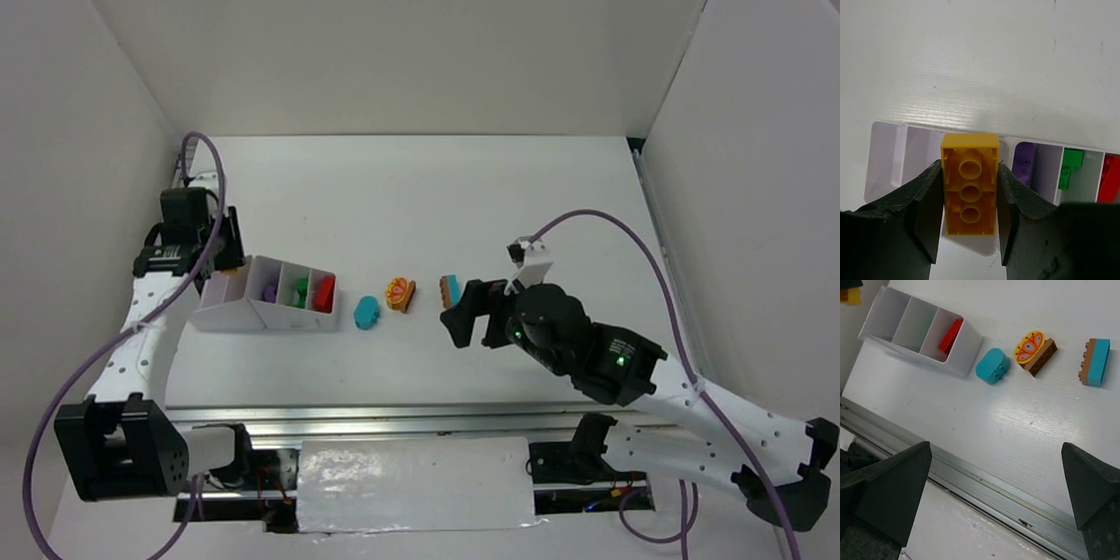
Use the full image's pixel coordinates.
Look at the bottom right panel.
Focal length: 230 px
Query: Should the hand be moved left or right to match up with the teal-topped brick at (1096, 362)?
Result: Right
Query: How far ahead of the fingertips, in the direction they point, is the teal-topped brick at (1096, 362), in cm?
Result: 19.6 centimetres
